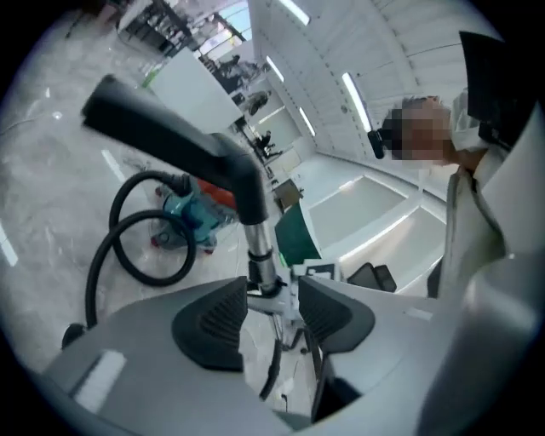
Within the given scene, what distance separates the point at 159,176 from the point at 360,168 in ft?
14.014

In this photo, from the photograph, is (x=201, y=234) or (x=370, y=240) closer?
(x=201, y=234)

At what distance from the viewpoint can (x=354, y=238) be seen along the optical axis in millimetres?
1892

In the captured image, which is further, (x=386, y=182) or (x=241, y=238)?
(x=386, y=182)

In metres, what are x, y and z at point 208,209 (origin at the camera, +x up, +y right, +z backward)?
(0.026, -0.235, -0.450)

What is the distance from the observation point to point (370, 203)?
7.578ft

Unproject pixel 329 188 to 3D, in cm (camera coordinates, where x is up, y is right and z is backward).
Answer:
(78.1, 164.6, -342.6)

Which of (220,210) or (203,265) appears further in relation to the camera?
(203,265)

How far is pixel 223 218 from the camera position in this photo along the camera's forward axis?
0.489 metres

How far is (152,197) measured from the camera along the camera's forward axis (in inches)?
21.17

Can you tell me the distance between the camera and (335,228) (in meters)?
2.479

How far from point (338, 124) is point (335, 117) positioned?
254 millimetres

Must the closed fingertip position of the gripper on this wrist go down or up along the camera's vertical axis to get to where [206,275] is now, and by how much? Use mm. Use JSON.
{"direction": "down", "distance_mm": 286}

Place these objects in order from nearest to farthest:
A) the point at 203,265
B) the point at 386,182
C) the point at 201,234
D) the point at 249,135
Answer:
the point at 201,234 → the point at 203,265 → the point at 386,182 → the point at 249,135

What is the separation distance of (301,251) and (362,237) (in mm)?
1080

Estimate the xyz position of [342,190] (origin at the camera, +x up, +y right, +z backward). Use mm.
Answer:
(677, 1878, -3084)

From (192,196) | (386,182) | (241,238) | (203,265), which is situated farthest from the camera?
(386,182)

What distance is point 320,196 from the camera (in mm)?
3417

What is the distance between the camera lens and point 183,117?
967 millimetres

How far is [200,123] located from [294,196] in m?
2.957

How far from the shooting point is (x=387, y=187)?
224.2cm

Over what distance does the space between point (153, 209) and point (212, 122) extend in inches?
65.20

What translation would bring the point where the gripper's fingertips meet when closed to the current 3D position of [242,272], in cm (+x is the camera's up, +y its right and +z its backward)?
(-38.4, -23.3, -82.8)

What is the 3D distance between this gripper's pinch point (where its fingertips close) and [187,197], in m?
0.494

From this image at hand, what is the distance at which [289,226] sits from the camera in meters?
2.022

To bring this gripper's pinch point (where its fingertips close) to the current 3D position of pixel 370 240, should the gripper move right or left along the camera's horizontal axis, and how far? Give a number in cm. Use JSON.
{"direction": "right", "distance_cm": 161.7}

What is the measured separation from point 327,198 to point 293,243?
202.3 centimetres
